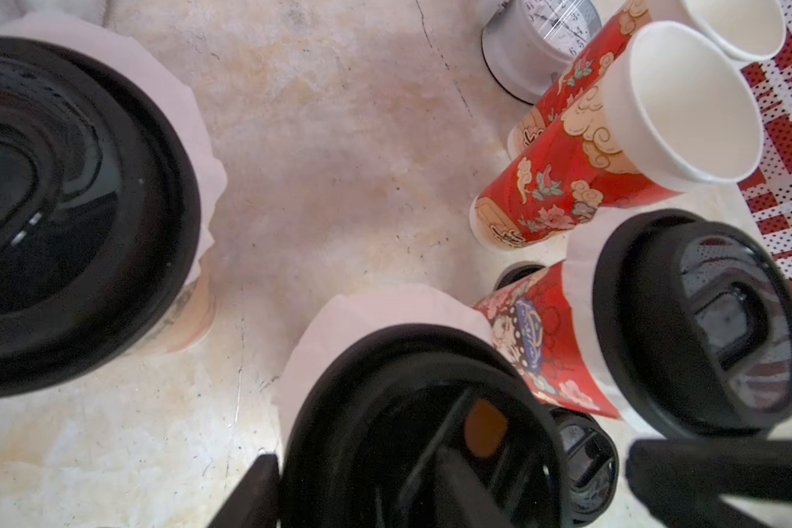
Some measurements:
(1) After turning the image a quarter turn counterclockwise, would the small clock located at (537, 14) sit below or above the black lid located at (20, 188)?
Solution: above
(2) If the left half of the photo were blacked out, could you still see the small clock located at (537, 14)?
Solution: yes
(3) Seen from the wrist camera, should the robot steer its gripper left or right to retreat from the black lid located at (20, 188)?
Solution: right
